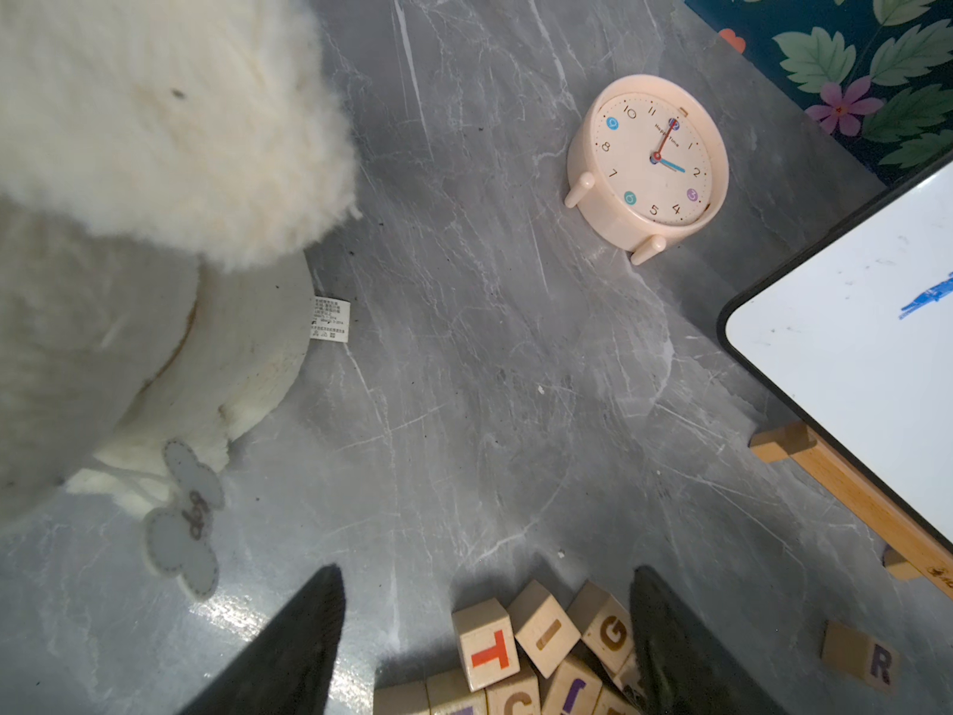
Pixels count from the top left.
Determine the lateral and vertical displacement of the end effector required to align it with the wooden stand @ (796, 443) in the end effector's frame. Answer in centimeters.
The sideways and vertical offset from the gripper's axis to the wooden stand @ (796, 443) is 21 cm right and 9 cm down.
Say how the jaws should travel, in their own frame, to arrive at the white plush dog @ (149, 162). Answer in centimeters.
Move 6 cm left, 9 cm up and 1 cm forward.
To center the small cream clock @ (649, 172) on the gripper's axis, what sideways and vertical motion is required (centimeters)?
Go 12 cm right and 7 cm up.
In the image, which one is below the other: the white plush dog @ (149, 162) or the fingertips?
The fingertips appear below the white plush dog @ (149, 162) in the image.
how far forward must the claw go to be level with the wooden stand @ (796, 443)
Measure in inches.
Approximately 6 in.
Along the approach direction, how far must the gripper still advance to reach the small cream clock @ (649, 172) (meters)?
0.27 m more.
